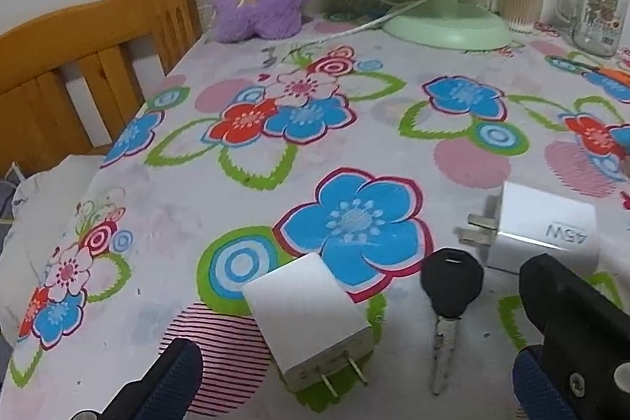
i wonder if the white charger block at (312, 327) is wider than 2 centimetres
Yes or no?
Yes
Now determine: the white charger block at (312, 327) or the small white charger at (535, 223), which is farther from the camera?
The small white charger
